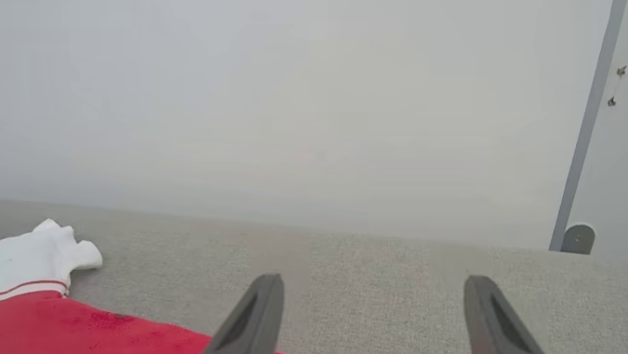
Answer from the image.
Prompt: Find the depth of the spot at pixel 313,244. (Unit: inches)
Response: 16.9 in

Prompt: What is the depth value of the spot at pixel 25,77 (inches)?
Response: 26.7 in

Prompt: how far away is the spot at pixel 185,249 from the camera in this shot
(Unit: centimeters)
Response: 43.3 cm

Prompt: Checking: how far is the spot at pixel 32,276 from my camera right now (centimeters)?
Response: 38.1 cm

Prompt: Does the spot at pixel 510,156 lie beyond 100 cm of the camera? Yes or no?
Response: no

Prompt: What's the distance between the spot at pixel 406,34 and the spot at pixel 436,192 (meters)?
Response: 0.212 m

